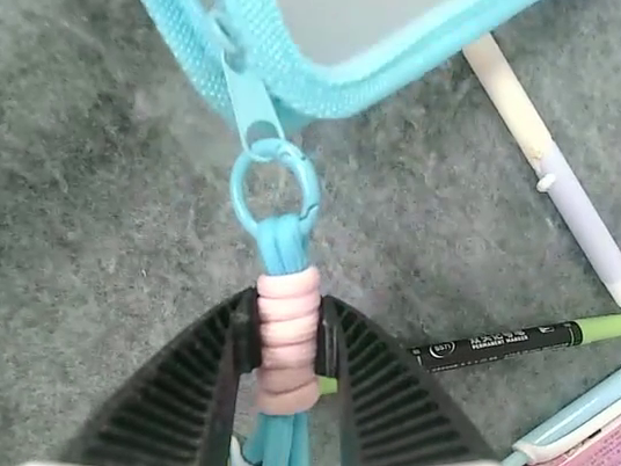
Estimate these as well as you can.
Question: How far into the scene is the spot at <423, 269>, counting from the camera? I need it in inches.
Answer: About 8.3 in

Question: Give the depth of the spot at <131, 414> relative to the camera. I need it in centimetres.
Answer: About 8.9 cm

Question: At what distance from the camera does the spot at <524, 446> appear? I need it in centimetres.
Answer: About 21.2 cm

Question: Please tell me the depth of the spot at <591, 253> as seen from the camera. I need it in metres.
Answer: About 0.217 m

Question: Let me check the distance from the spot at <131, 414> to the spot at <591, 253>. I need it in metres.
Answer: About 0.197 m

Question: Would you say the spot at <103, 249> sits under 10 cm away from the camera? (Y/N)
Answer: N

